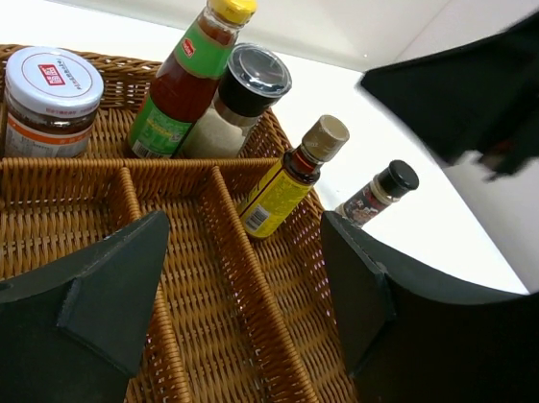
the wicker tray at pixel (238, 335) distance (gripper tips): 0.201 m
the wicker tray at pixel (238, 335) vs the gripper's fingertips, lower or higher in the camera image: lower
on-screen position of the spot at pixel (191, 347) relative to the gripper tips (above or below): below
